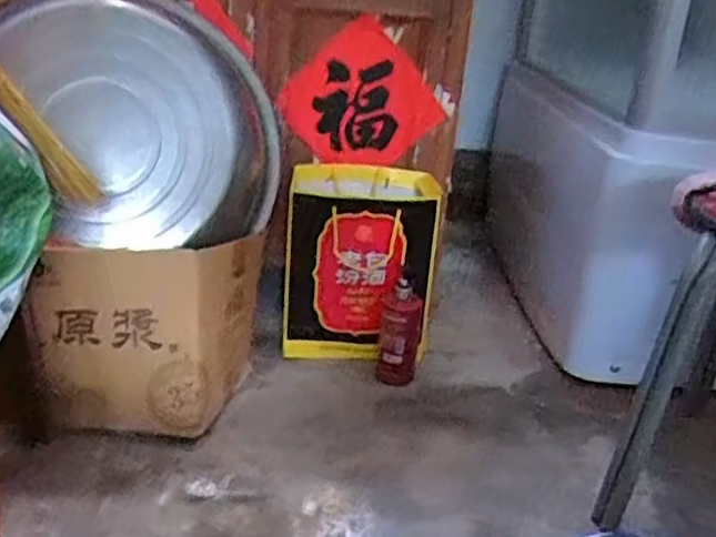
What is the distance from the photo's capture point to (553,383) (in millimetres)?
1299

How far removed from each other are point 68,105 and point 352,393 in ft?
2.016

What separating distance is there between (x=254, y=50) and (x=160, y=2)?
0.627 ft

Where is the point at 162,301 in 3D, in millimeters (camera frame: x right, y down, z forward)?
(-266, 45, 1025)

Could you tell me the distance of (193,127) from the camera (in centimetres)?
108.8

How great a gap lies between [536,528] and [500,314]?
0.467m

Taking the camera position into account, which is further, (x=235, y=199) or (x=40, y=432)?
(x=235, y=199)

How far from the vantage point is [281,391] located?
1223 millimetres

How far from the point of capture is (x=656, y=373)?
1043 millimetres

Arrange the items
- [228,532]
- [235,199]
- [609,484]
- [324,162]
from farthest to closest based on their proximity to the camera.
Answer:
[324,162], [235,199], [609,484], [228,532]

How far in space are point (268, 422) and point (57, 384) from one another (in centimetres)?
30.9

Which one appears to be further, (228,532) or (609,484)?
(609,484)

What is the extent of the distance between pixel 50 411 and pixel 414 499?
512mm

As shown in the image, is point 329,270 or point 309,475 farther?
point 329,270

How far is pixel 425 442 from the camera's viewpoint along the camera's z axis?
1115mm

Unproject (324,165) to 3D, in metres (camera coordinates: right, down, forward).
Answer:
(-0.058, -0.180, 1.314)

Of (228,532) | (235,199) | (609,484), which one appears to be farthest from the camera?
(235,199)

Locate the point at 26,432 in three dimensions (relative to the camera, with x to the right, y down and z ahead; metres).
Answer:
(-0.451, 0.222, 1.025)

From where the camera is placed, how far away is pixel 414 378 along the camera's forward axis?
4.213 feet

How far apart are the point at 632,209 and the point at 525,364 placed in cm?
32.3

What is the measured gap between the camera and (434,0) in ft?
4.364

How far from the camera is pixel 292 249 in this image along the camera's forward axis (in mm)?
1250

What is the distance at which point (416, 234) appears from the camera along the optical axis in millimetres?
1273
